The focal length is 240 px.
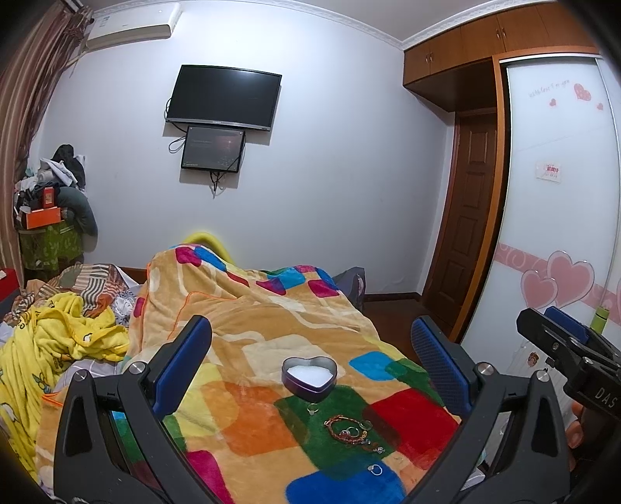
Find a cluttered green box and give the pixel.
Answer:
[47,244]

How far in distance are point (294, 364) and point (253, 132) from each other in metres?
1.48

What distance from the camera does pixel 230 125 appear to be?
1.32 metres

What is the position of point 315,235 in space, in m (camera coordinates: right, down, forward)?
(0.034, -0.108, 1.787)

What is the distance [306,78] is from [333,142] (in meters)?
0.54

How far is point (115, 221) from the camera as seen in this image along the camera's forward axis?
126.5cm

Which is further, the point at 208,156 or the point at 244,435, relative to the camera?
the point at 208,156

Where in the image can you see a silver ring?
(375,469)

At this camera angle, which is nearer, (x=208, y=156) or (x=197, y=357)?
(x=197, y=357)

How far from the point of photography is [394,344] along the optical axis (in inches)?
60.22

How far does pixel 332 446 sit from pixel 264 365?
21.8cm

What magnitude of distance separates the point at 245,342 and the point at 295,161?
137.7 centimetres

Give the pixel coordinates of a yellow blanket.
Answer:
(58, 341)

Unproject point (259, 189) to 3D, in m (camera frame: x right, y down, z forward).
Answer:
(-0.348, -0.414, 1.561)

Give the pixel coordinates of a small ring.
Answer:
[313, 408]

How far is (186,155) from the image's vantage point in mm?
1272

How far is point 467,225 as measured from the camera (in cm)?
175.3

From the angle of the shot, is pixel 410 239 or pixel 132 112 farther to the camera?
pixel 410 239

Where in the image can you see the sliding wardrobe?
[559,194]

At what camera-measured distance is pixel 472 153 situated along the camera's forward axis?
166.9 cm

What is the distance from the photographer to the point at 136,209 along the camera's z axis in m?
1.30

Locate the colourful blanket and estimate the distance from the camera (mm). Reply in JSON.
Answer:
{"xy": [252, 407], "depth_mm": 279}

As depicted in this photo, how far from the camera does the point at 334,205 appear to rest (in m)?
1.76
